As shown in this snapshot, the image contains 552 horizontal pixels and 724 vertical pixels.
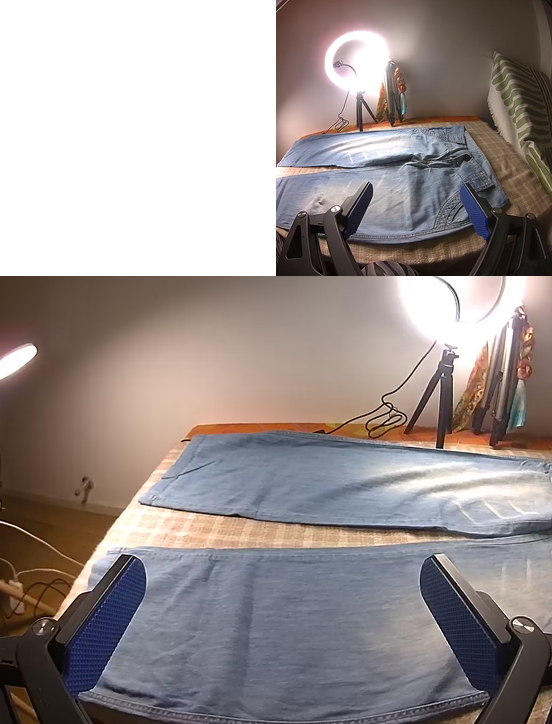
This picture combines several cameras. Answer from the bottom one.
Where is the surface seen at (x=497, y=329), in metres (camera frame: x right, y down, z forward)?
(0.436, -0.318, 0.466)

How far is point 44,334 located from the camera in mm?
673

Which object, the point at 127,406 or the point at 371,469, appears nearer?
the point at 371,469

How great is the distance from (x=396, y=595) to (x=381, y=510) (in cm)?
15.8

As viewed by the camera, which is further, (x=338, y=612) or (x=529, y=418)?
(x=529, y=418)

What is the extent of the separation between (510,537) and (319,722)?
0.359 m

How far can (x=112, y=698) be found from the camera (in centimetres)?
26.0

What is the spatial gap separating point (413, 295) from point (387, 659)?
51.6cm

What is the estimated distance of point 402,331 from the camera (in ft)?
1.798

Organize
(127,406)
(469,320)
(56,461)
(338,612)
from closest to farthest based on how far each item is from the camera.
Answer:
(338,612) → (469,320) → (127,406) → (56,461)

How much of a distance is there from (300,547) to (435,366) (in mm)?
465

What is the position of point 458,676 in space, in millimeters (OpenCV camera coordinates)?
(176, 182, 254)

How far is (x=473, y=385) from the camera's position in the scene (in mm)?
587

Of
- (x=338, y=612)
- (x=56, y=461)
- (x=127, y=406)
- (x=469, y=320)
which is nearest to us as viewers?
(x=338, y=612)

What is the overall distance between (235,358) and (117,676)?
0.622 metres

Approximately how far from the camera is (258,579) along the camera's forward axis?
1.264 ft

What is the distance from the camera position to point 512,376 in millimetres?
511

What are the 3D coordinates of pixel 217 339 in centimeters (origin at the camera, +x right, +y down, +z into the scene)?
(-12.6, -33.9, 63.0)

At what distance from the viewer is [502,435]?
590 millimetres

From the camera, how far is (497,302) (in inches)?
16.48

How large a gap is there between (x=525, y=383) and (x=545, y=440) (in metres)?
0.195

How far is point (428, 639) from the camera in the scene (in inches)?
11.60

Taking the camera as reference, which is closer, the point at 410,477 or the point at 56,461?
the point at 410,477
